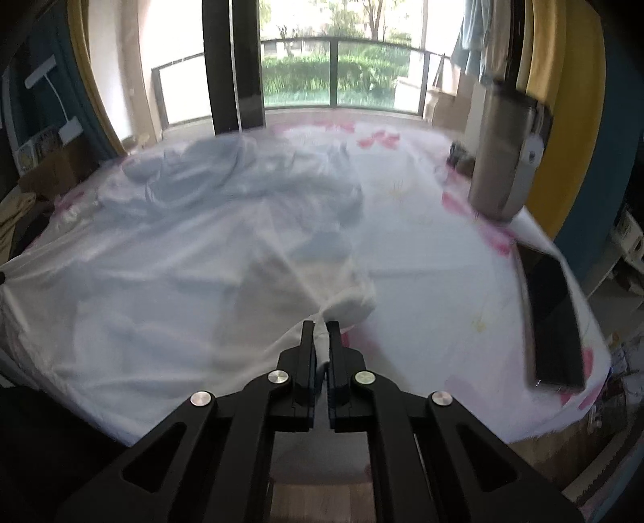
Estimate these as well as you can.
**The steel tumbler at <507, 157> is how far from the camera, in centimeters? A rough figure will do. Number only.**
18

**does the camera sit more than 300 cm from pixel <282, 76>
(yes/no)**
No.

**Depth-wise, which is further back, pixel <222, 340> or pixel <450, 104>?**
pixel <450, 104>

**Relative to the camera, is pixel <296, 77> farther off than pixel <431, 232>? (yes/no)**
Yes.

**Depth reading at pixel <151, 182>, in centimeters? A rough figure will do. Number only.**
28

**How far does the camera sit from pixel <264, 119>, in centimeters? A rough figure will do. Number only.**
56

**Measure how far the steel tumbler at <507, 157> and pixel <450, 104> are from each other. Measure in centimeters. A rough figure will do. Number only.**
189

